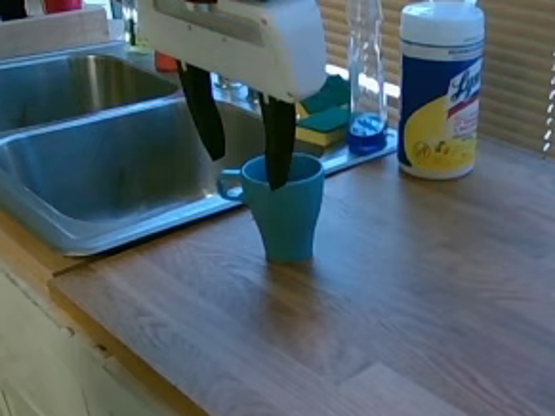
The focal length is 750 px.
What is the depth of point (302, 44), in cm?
54.3
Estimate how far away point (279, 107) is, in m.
0.600
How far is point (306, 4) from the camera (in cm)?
54.1
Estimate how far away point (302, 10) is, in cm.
53.8
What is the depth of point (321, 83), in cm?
56.9
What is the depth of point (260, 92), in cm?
59.7
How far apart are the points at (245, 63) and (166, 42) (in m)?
0.105
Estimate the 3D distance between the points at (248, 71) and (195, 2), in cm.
6.2
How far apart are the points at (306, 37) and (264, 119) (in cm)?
9.0
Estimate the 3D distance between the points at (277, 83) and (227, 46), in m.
0.057
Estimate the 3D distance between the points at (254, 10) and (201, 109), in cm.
16.1
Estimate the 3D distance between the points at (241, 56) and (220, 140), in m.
0.133
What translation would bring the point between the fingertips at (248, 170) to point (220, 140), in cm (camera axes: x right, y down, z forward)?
-2.9, -3.0, 1.3
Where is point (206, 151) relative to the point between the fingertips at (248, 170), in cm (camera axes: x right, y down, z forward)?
-4.1, -1.9, 1.2
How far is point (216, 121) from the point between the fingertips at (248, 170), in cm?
5.4
